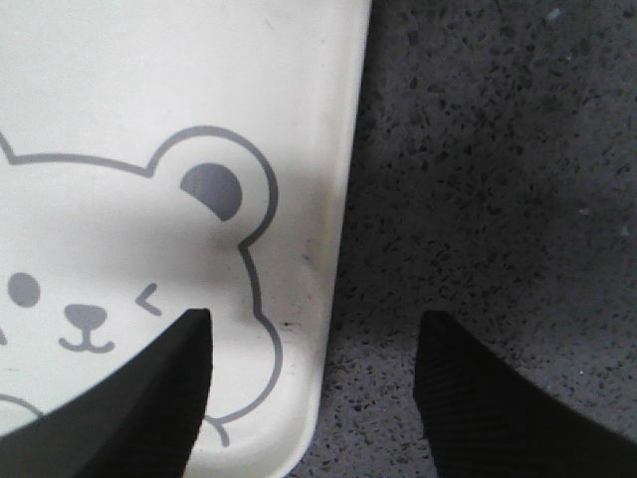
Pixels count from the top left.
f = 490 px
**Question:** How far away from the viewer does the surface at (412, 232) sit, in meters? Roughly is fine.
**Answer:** The depth is 0.15 meters.

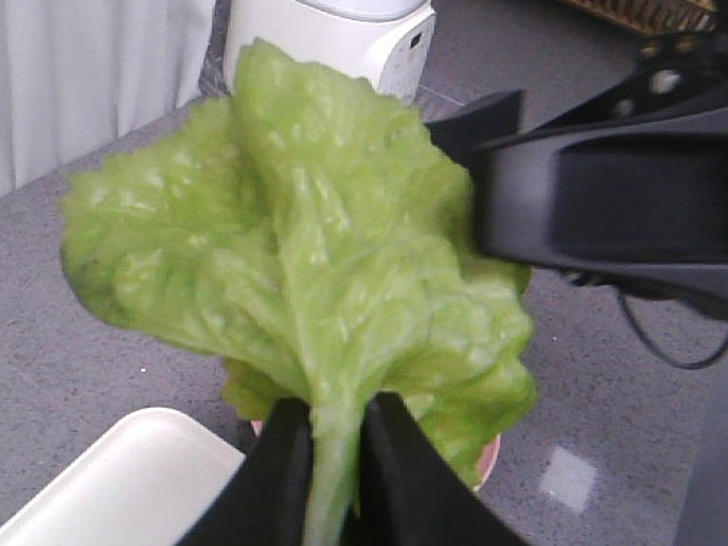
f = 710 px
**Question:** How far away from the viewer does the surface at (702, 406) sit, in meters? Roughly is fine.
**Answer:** The depth is 0.66 meters.

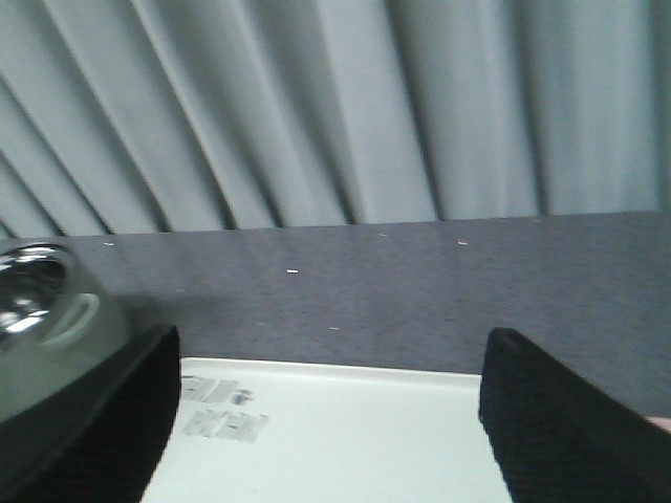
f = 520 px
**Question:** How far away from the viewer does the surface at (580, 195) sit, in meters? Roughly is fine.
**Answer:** The depth is 0.64 meters.

